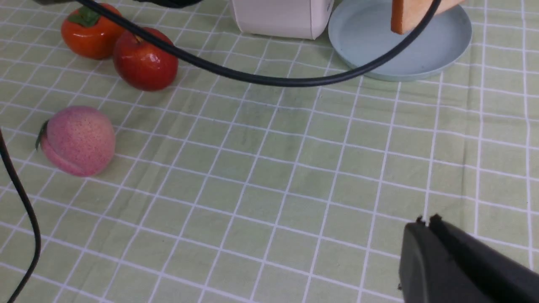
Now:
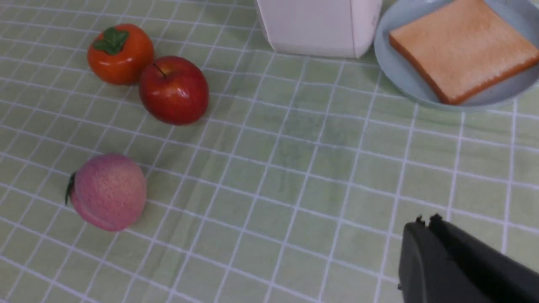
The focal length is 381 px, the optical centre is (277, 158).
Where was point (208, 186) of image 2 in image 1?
[175, 141]
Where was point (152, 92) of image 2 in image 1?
[126, 56]
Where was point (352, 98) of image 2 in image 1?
[307, 71]
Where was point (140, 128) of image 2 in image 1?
[108, 95]
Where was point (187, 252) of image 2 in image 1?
[154, 195]
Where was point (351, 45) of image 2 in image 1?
[309, 26]
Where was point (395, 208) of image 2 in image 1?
[342, 154]
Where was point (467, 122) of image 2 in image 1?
[403, 89]
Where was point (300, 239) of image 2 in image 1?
[260, 180]
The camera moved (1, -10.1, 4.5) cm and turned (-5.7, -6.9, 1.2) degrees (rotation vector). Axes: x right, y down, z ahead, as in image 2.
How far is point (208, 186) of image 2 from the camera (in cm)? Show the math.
Same point in image 1: (175, 141)
Lens distortion: small
Corrected for the turn = (175, 141) rotated by (5.7, 6.9, -1.2) degrees = (221, 105)
Disparity in y = 105 - 186 = -81 px
Pixels from centre = 105 - 158 = -53 px
Depth = (focal length × move down - pixels from centre × move ahead) / disparity = (381 × (-10.1) - (-53) × 4.5) / (-81) = (-3848.1 - (-238.5)) / (-81) = -3609.6 / (-81) = 44.6 cm
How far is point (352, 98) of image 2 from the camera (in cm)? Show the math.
Same point in image 1: (307, 71)
Lens distortion: small
Corrected for the turn = (307, 71) rotated by (5.7, 6.9, -1.2) degrees = (353, 27)
Disparity in y = 27 - 98 = -71 px
Pixels from centre = 27 - 158 = -131 px
Depth = (focal length × move down - pixels from centre × move ahead) / disparity = (381 × (-10.1) - (-131) × 4.5) / (-71) = (-3848.1 - (-589.5)) / (-71) = -3258.6 / (-71) = 45.9 cm
